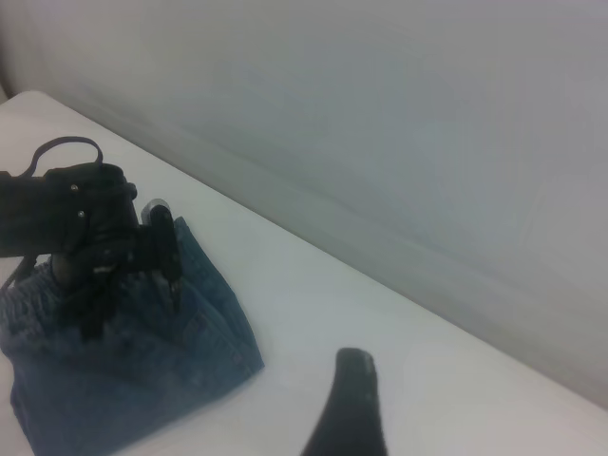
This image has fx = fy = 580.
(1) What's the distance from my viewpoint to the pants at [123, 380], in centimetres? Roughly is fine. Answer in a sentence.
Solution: From the viewpoint of this photo, the pants at [123, 380] is 67 cm away.
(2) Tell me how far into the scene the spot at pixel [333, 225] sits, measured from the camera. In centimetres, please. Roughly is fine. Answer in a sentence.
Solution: Measured from the camera, the spot at pixel [333, 225] is 87 cm away.
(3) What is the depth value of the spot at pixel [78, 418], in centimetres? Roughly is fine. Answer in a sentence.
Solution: The z-distance from the camera to the spot at pixel [78, 418] is 64 cm.
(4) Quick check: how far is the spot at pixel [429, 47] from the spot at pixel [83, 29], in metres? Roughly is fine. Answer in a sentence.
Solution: The 3D distance between the spot at pixel [429, 47] and the spot at pixel [83, 29] comes to 0.56 m.
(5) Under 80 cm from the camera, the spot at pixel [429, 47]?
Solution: yes
